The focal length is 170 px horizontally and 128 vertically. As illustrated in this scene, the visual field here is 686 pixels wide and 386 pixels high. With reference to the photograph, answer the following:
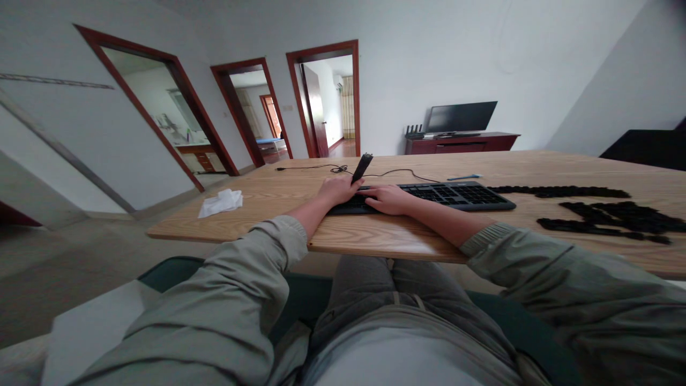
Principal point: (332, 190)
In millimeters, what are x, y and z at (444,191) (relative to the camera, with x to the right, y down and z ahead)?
(287, 2, 424)

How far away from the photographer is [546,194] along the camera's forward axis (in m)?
0.389

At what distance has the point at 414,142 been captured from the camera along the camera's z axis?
2197mm

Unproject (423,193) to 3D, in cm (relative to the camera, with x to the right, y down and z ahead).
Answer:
(23.4, 0.8, 42.5)

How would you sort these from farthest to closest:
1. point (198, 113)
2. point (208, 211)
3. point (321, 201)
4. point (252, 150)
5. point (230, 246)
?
1. point (252, 150)
2. point (198, 113)
3. point (208, 211)
4. point (321, 201)
5. point (230, 246)

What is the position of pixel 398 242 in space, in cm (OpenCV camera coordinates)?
(11.8, 12.1, 29.4)

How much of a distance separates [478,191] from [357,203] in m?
0.301

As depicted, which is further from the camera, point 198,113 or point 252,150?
point 252,150

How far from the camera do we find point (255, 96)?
4.977m

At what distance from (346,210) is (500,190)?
1.333 feet

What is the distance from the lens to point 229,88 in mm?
2403

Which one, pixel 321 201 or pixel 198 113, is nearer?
pixel 321 201

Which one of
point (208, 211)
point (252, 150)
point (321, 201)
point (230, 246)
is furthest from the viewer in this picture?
point (252, 150)

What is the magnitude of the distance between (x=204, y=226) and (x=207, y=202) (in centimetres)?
14.2

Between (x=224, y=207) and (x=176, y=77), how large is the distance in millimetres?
2780

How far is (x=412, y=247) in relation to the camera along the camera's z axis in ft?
0.931

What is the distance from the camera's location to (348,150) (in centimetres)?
623.3

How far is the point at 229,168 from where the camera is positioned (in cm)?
282.1

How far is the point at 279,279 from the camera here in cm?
21.5

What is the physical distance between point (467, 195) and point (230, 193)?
66.6cm

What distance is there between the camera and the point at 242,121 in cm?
279.9

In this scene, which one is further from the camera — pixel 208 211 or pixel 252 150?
pixel 252 150

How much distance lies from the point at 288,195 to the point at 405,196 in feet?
1.090
